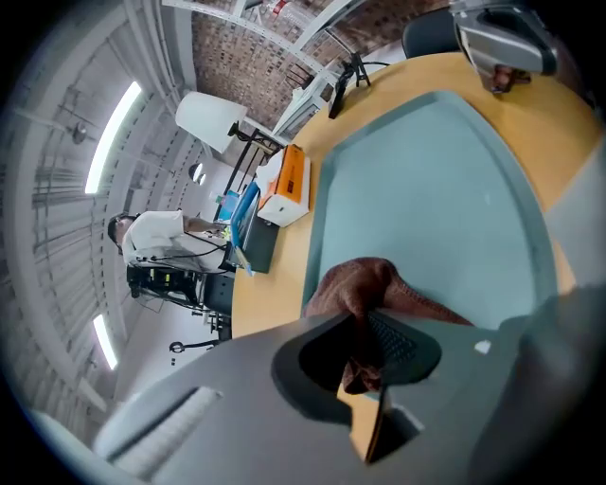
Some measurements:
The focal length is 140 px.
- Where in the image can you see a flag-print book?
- Not in this picture.
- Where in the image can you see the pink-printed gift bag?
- Not in frame.
